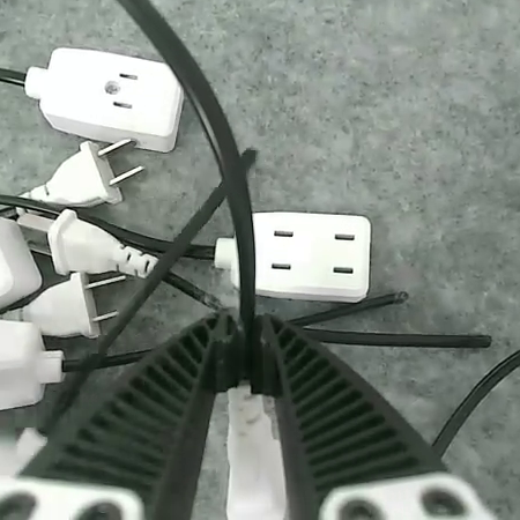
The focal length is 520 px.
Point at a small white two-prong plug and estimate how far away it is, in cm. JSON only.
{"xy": [84, 182], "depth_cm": 19.6}
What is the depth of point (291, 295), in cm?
18.7
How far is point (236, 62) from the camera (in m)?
0.223
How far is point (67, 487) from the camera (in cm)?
7.5
